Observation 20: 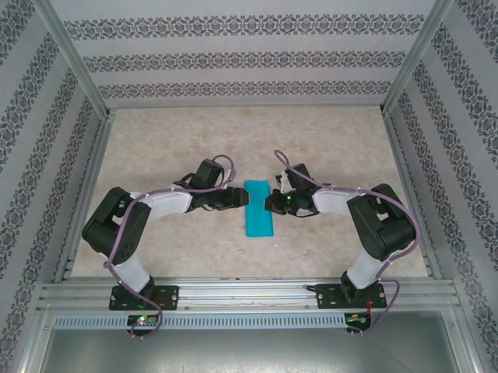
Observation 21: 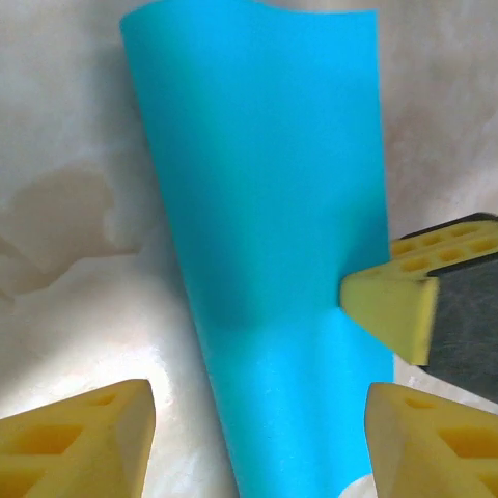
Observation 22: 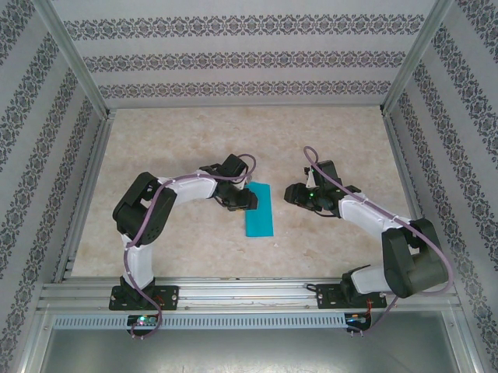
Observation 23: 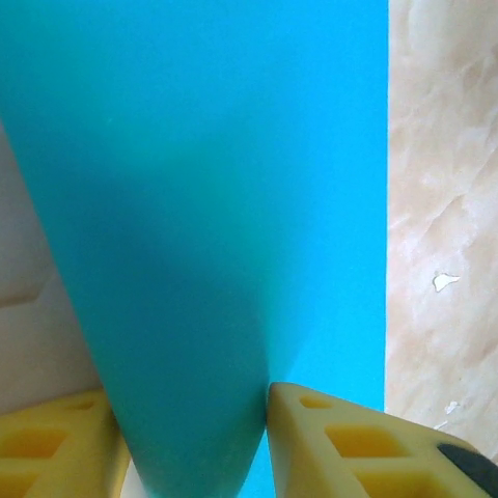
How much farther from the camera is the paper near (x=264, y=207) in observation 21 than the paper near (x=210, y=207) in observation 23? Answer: 47 mm
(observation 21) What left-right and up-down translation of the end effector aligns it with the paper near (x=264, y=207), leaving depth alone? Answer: right 1 mm; up 30 mm
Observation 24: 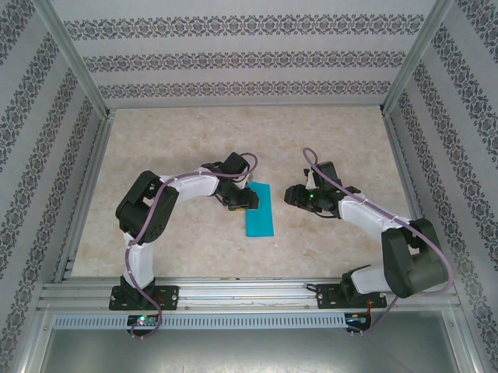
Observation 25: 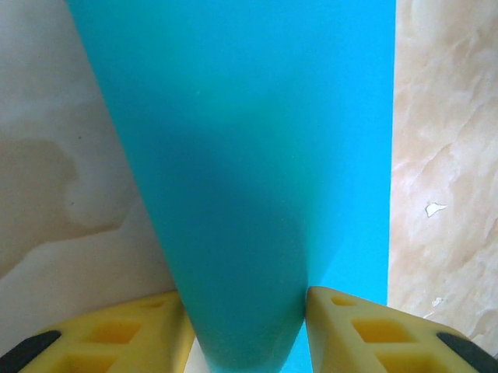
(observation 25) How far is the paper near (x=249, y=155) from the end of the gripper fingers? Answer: 46 mm
